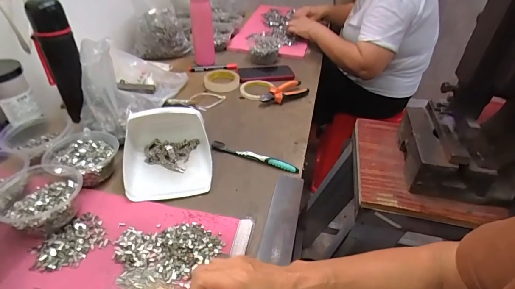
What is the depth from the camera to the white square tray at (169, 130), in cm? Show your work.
Opposite edges: (167, 106), (167, 199)
Actual span across the view ≈ 17.2 cm
Span in the image = 199 - 106 = 93 px
Focal length ≈ 310 px
Distance from the camera = focal length * actual span / span in the image = 310 * 17.2 / 93 = 57.3 cm
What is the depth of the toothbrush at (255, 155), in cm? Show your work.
Opposite edges: (211, 143), (299, 170)
Actual span across the view ≈ 18.4 cm
Span in the image = sqrt((299 - 211)^2 + (170 - 143)^2) = 92 px
Distance from the camera = focal length * actual span / span in the image = 310 * 18.4 / 92 = 62.0 cm
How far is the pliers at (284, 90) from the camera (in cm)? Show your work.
Opposite edges: (260, 101), (306, 88)
Actual span across the view ≈ 12.9 cm
Span in the image = sqrt((306 - 260)^2 + (101 - 88)^2) = 48 px
Distance from the camera = focal length * actual span / span in the image = 310 * 12.9 / 48 = 83.3 cm
